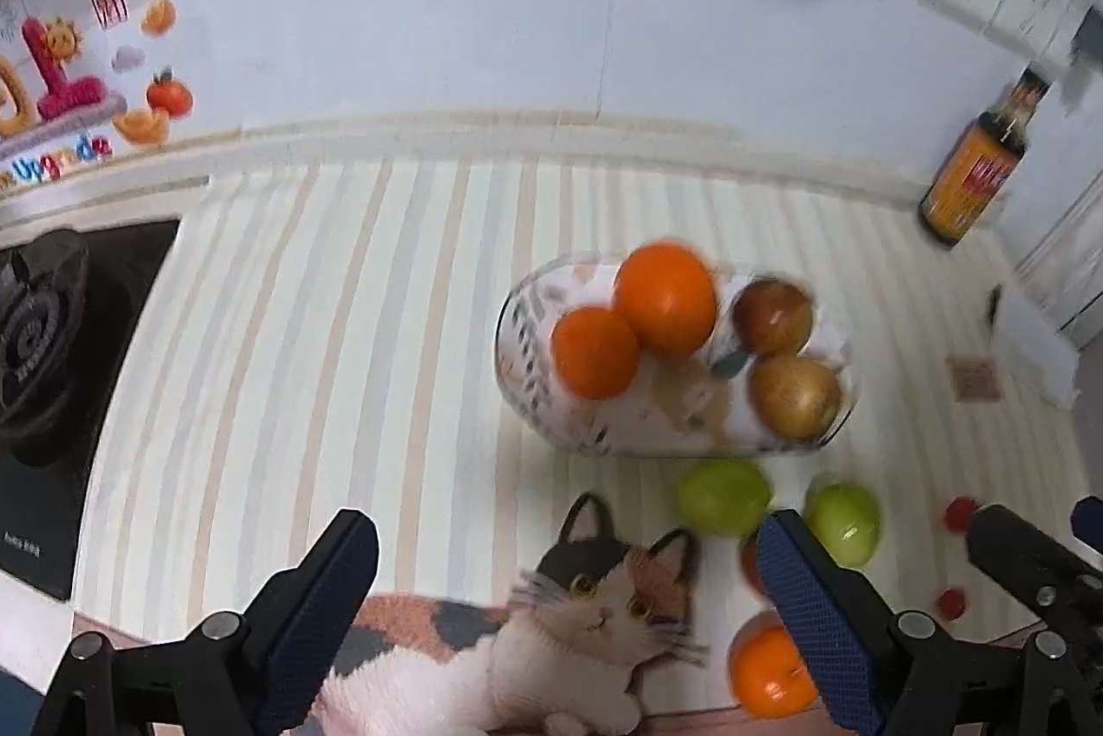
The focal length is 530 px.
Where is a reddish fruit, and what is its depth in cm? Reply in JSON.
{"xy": [954, 601], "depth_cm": 30.7}
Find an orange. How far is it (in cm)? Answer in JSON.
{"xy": [664, 288], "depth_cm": 34.7}
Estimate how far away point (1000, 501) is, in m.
0.363
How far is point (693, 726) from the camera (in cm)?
28.2
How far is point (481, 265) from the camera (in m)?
0.441
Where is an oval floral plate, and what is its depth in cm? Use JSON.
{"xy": [683, 408], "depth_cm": 38.1}
